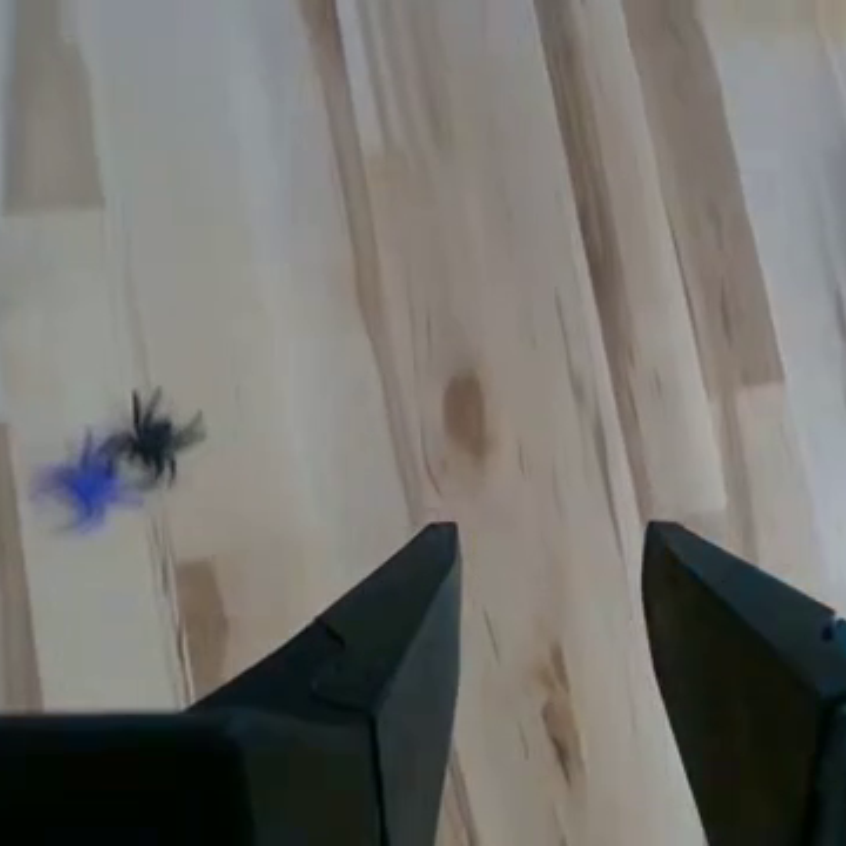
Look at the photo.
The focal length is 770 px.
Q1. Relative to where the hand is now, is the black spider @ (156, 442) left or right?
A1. Left.

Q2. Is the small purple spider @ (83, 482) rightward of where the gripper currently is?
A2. No.

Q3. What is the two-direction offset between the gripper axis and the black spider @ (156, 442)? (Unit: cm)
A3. Left: 12.6 cm, down: 4.3 cm.

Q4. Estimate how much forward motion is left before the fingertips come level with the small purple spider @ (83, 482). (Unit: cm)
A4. 13.5 cm.

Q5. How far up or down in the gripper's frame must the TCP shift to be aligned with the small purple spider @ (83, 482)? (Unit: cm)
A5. Down: 5.2 cm.

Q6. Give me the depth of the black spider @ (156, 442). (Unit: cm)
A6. 26.2 cm.

